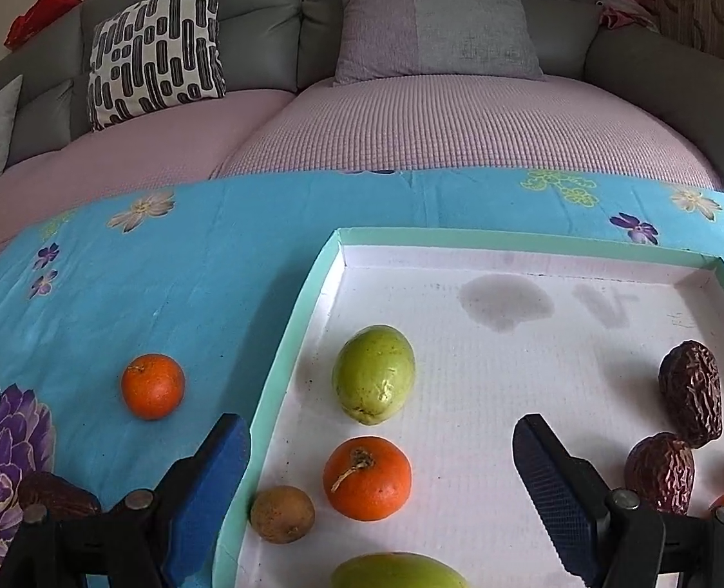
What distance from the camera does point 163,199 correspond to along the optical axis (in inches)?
15.62

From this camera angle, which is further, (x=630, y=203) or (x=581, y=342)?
(x=630, y=203)

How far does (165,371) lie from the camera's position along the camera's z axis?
0.648ft

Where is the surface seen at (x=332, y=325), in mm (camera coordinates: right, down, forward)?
(-18, 19, 237)

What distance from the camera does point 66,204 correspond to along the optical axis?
0.503 m

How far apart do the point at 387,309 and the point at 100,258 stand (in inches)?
11.54

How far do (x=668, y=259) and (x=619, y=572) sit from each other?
25.5cm

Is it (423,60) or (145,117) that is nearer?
(423,60)

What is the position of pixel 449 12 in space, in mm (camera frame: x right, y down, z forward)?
(162, -550, 611)

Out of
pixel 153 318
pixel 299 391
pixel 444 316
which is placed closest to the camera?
pixel 299 391

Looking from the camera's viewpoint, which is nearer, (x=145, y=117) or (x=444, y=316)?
(x=444, y=316)

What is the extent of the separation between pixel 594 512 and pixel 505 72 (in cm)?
76.8

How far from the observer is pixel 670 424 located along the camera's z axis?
15.5cm

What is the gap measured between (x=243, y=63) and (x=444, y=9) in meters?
0.495

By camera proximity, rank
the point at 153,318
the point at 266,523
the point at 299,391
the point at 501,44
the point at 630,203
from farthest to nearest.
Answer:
1. the point at 501,44
2. the point at 630,203
3. the point at 153,318
4. the point at 299,391
5. the point at 266,523

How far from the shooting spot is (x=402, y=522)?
0.147 metres

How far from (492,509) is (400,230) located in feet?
0.572

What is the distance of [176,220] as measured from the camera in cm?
35.7

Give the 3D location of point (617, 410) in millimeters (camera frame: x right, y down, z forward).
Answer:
(133, 60, 169)

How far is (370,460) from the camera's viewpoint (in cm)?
14.1

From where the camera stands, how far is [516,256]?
0.810 ft

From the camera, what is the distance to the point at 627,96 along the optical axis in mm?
597

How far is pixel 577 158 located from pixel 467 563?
44.0 centimetres
